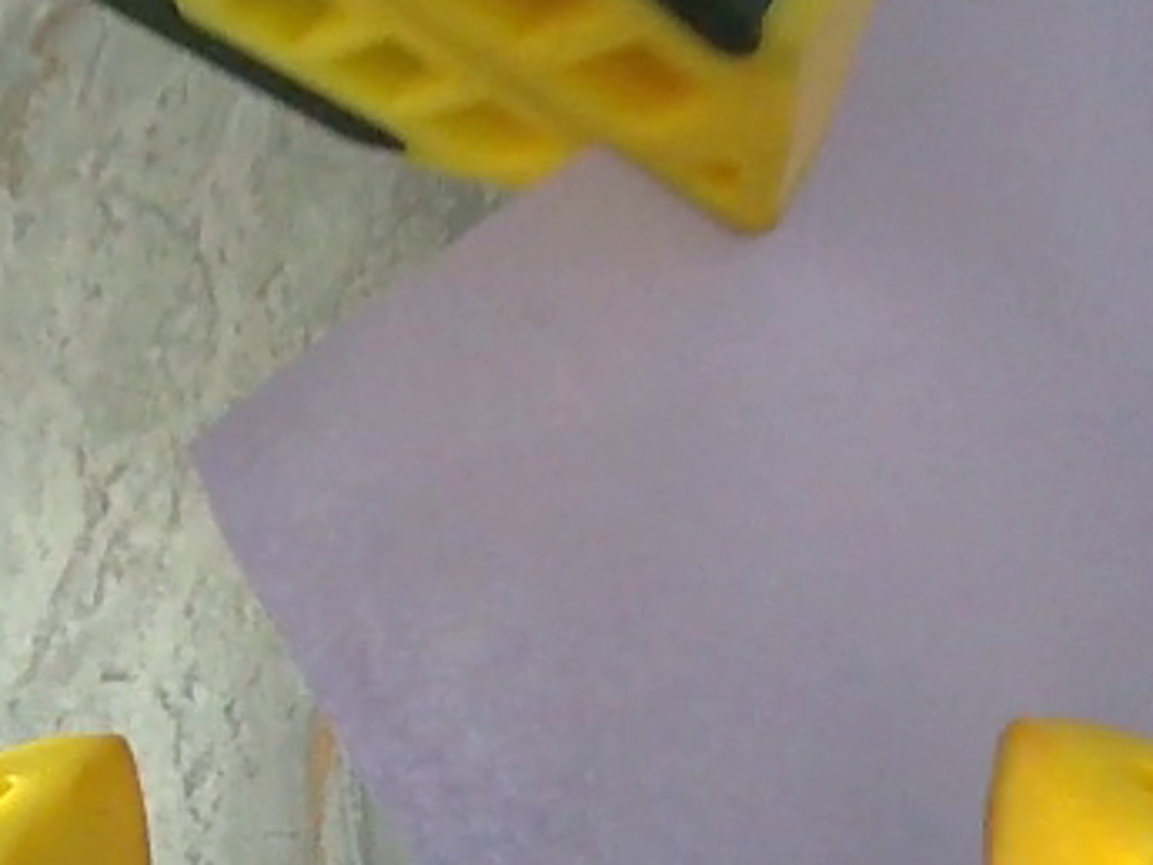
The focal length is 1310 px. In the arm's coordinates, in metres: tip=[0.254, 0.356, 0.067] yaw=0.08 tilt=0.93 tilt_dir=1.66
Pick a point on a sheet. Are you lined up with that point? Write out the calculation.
Sheet: at (954, 365)
Where the gripper would land if it went straight down: (573, 813)
Error right in the image ≈ 0.038 m
Error up in the image ≈ 0.041 m
Image right, in the arm's axes = (cos(yaw), sin(yaw)) = (cos(0.08), sin(0.08)) = (0.997, 0.080)
Image up, in the arm's axes = (-sin(yaw), cos(yaw)) = (-0.080, 0.997)
Move = error right × image right + error up × image up = 0.038 × (0.997, 0.080) + 0.041 × (-0.080, 0.997) = (0.035, 0.044) m
Goal = tip + move = (0.254, 0.356) + (0.035, 0.044) = (0.289, 0.400) m
Length of the move = √(0.035² + 0.044²) = 0.056 m
Lined up (within 0.02 m)? 0.056 ≥ 0.02, so no
